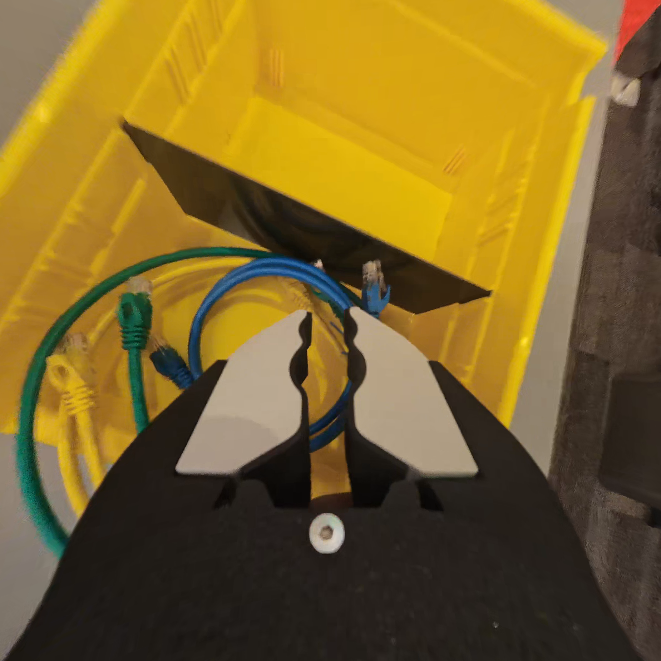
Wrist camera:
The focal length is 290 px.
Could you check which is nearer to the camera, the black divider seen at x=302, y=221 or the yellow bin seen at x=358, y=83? The black divider.
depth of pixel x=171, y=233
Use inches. 7.7 in.
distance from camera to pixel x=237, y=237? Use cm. 20.9 cm.
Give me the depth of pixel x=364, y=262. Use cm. 17.4 cm.
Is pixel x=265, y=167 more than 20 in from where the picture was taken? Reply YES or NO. NO.
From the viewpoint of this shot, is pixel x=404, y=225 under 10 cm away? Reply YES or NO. NO.
